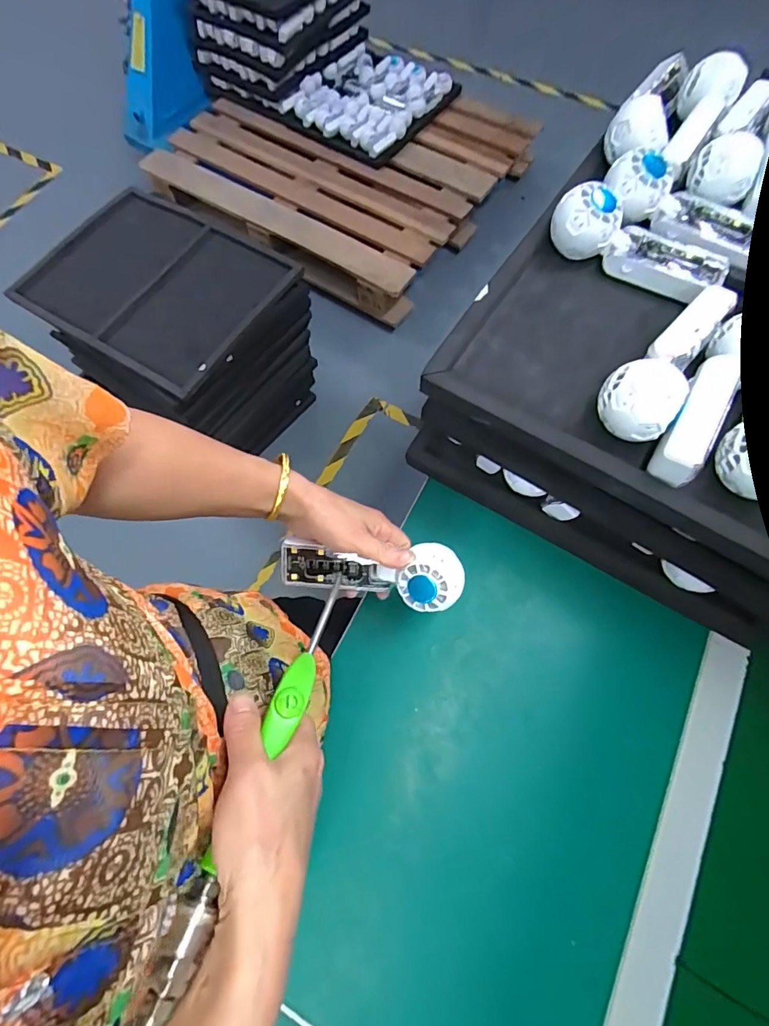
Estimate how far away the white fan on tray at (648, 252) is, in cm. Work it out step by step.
Endpoints: (569, 190), (721, 285)
True span ≈ 17.5 cm
Span in the image = √((721 − 569)² + (285 − 190)²) = 179 px
Focal length ≈ 460 px
Distance = focal length × true span / span in the image = 460 × 17.5 / 179 = 45.0 cm
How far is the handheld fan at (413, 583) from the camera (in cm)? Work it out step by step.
Endpoints: (281, 573), (465, 579)
True span ≈ 17.7 cm
Span in the image = √((465 − 281)² + (579 − 573)²) = 184 px
Distance = focal length × true span / span in the image = 460 × 17.7 / 184 = 44.2 cm
